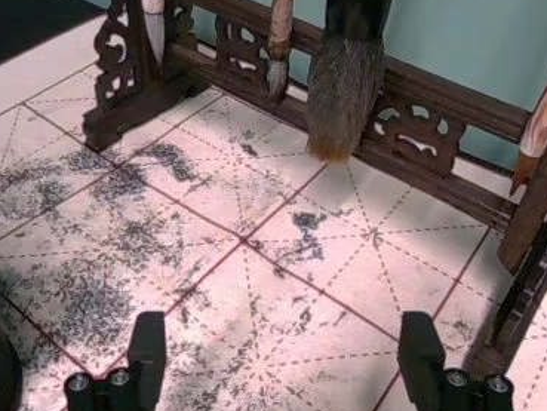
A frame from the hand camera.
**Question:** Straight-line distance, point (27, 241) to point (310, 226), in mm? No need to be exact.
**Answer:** 150

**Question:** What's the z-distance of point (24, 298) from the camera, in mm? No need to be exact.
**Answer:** 279

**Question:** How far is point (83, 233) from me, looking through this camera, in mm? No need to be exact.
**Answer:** 309

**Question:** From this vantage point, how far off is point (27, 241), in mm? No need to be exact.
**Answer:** 304

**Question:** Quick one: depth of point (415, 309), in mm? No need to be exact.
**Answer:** 287

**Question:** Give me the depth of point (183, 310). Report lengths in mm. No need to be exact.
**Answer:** 280

